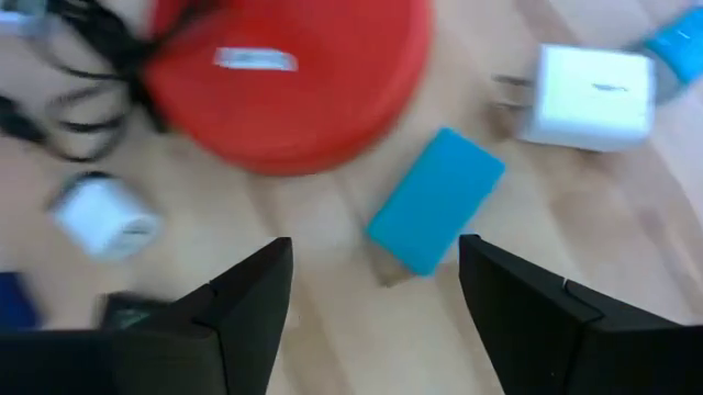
width of the teal block @ column 438, row 214? Round it. Answer: Something like 4 cm.
Looking at this photo, what's the depth of the teal block @ column 438, row 214? Round it. Answer: I'd say 17 cm.
What depth does the camera see the white charger @ column 588, row 92 at? Round it. Answer: That's 16 cm.
